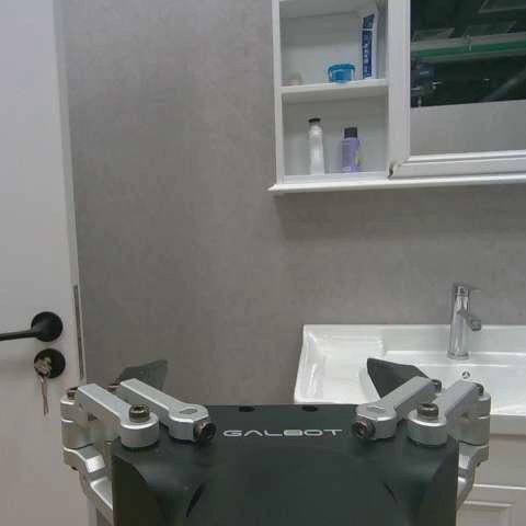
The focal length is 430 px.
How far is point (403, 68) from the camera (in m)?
1.024
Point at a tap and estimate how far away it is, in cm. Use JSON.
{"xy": [465, 322], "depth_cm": 114.1}
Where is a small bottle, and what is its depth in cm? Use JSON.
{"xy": [316, 130], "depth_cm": 117.1}
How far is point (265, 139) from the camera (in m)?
1.213
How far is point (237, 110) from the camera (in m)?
1.221
